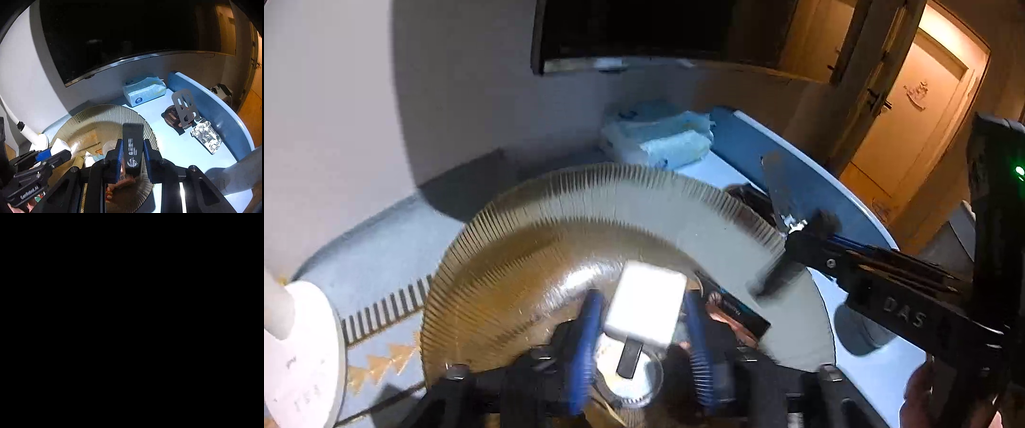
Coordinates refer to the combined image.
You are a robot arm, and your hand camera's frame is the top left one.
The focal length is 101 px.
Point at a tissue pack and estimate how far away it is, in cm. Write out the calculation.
Pixel: (144, 92)
Endpoints: (141, 80), (149, 101)
Span in the image = √((149 − 141)² + (101 − 80)²) = 22 px
Real span ≈ 7.2 cm
Depth = focal length × real span ÷ span in the image = 101 × 7.2 ÷ 22 = 33.1 cm
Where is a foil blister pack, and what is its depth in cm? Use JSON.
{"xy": [206, 137], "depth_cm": 20.6}
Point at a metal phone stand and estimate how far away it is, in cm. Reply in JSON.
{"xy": [185, 108], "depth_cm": 22.4}
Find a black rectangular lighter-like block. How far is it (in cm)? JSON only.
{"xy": [132, 144], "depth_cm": 11.4}
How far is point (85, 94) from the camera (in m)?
0.328
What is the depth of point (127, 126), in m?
0.121
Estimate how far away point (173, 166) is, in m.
0.068
